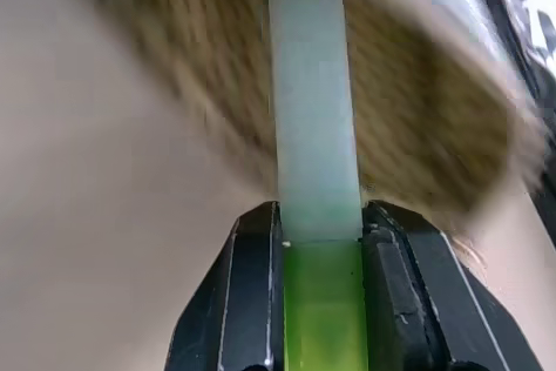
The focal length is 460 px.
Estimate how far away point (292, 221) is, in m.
0.09
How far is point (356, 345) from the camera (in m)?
0.08
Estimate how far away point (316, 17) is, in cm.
8.9
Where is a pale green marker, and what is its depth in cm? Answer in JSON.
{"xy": [311, 127], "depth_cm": 8.7}
